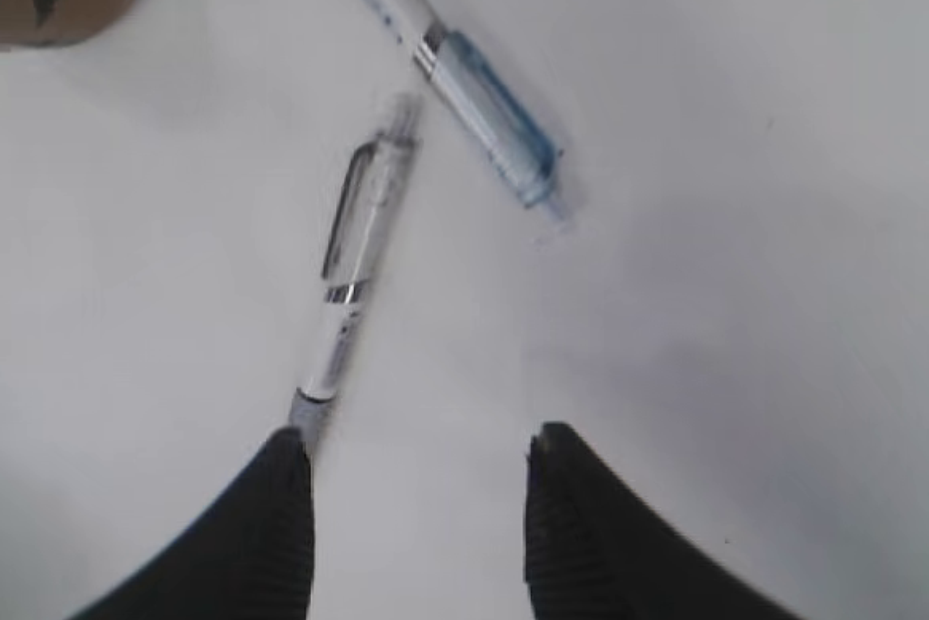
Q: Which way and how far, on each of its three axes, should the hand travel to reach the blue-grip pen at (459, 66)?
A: 1.4 cm to the right, 4.1 cm up, 10.6 cm forward
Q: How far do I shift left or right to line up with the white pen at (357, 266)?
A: 1.5 cm to the left
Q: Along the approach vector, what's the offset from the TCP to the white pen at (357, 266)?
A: 11.0 cm
